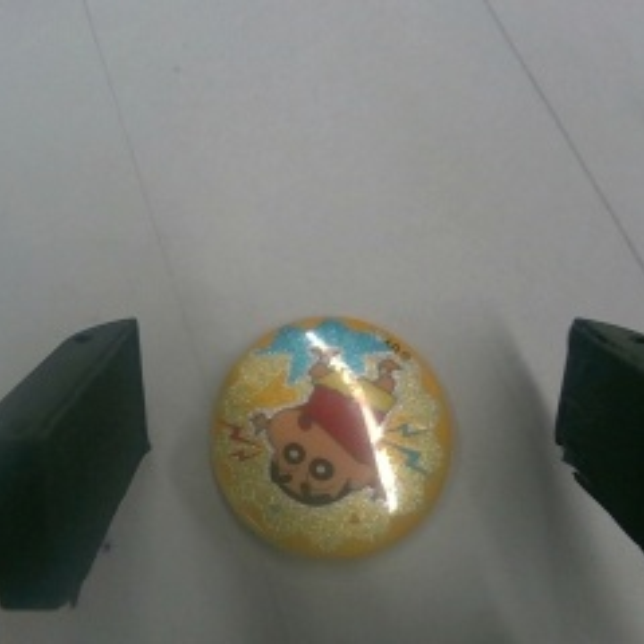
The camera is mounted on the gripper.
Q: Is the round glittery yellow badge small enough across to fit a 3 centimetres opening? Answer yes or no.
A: no
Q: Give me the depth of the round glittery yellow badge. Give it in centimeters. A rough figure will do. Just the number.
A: 10
